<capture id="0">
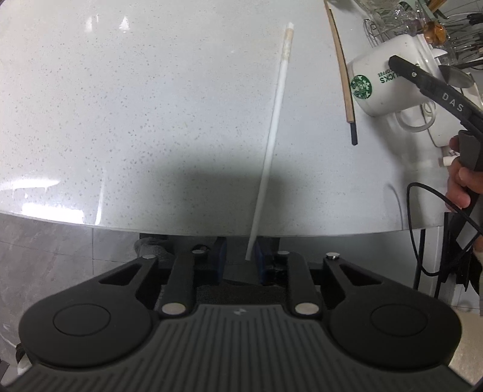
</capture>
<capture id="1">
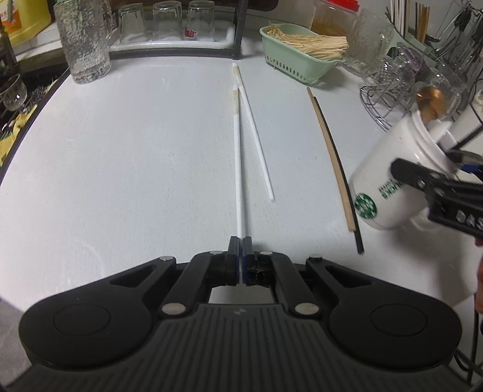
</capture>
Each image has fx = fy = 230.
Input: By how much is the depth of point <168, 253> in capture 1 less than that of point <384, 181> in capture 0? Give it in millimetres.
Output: 78 millimeters
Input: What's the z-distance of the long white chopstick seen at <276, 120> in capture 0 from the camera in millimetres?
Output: ~185 millimeters
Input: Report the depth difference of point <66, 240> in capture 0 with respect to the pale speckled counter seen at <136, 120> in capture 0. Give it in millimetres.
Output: ~572 millimeters
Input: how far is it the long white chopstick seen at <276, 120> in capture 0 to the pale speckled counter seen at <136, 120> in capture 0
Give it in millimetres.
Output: ~112 millimeters
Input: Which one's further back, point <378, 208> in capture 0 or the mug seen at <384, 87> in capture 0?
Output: point <378, 208> in capture 0
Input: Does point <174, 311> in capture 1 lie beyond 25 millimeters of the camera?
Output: yes
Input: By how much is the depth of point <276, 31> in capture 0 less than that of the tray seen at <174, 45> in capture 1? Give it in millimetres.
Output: 125 millimeters
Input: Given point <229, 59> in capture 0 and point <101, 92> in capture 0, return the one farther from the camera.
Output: point <229, 59> in capture 0
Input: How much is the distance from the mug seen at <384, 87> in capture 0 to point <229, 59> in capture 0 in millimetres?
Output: ~176 millimeters
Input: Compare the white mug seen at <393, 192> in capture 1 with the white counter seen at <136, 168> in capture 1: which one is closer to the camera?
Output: the white mug
